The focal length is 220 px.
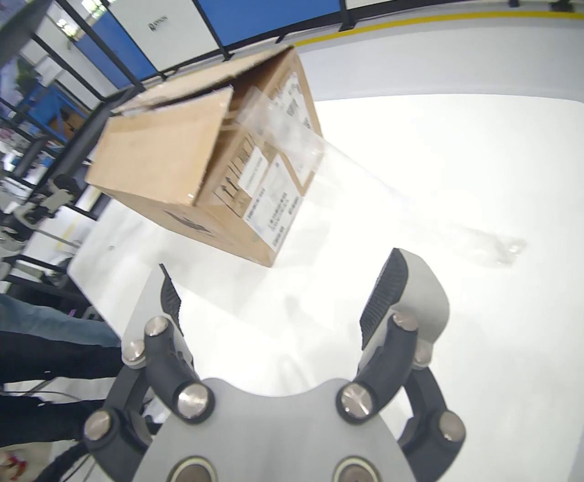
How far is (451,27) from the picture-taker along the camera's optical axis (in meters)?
1.202

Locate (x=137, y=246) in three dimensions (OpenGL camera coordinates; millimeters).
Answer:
(-339, -1, -507)

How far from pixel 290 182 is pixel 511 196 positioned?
0.264 metres

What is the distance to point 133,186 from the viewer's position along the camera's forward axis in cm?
26.1

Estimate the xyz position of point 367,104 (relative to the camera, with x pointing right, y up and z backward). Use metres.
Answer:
(0.152, 0.254, -0.375)

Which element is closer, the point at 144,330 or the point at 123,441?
the point at 123,441

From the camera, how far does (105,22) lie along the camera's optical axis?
2156 millimetres

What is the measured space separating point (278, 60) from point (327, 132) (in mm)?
172

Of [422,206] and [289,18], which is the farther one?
[289,18]

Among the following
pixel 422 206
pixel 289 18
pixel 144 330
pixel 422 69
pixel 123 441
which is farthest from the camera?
pixel 289 18

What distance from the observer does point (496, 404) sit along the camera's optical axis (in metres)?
0.176

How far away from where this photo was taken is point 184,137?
230 mm

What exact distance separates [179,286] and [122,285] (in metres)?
0.177

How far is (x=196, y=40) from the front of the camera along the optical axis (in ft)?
7.142

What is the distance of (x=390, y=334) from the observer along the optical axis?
0.069m

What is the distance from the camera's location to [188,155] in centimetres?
21.7

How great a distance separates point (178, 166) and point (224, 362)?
0.255 m

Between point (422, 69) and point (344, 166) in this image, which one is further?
point (422, 69)

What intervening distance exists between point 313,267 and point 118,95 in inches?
42.10

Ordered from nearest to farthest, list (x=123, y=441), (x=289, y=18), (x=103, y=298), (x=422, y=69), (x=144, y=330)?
1. (x=123, y=441)
2. (x=144, y=330)
3. (x=103, y=298)
4. (x=422, y=69)
5. (x=289, y=18)

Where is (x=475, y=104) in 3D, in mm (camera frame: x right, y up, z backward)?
(282, 208, -288)

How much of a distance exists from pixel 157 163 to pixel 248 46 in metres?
2.721

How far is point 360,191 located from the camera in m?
0.314
